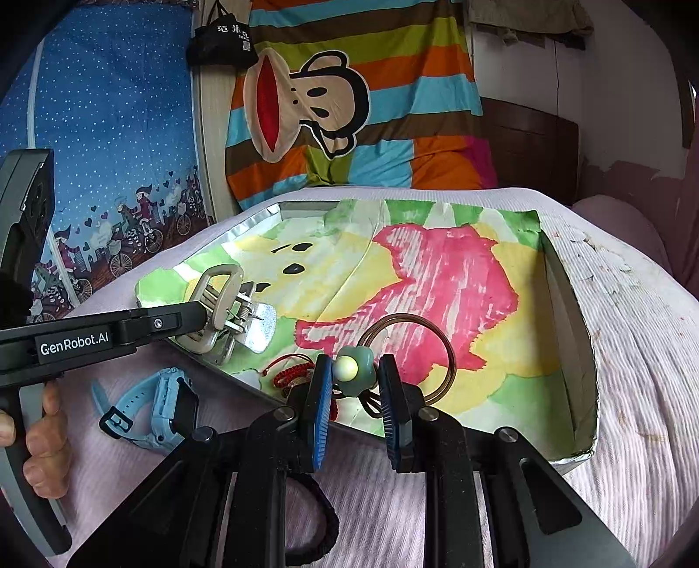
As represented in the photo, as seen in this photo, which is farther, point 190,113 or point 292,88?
point 292,88

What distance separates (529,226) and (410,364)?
0.201 m

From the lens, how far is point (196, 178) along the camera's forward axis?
3.333 ft

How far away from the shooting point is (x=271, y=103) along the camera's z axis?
1050mm

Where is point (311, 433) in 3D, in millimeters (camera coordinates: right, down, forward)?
(-12, 41, 71)

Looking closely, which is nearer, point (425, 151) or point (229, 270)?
point (229, 270)

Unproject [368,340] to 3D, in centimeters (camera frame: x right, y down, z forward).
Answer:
(1.1, 3.0, 17.6)

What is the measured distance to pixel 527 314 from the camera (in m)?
0.178

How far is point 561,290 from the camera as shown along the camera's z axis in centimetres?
16.5

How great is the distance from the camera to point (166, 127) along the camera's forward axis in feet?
2.342

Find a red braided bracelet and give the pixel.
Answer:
(290, 371)

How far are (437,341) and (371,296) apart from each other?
0.232 feet

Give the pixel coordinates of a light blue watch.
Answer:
(153, 410)

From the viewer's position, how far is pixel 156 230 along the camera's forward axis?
805 millimetres

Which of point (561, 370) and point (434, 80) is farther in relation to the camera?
point (434, 80)

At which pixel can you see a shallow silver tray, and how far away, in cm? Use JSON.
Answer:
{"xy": [572, 314], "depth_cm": 14.0}

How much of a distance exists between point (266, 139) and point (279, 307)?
1.206 meters

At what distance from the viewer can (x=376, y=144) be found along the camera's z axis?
1098 millimetres

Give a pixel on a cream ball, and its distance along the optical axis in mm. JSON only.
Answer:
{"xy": [351, 369], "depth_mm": 114}

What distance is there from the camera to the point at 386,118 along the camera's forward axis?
1097 mm

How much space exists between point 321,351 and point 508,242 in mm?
208

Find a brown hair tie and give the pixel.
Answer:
(437, 349)
